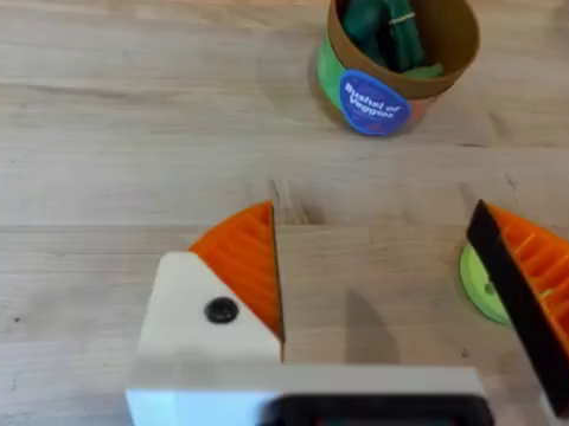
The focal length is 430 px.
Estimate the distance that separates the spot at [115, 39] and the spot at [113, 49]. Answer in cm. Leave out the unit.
0.8
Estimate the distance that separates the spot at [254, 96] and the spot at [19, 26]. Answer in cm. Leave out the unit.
16.2
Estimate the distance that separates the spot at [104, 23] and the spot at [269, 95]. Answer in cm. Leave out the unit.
12.5
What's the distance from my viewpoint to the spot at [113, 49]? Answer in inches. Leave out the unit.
11.5
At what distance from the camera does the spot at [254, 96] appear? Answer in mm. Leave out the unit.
300
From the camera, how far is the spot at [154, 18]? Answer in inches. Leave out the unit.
12.1
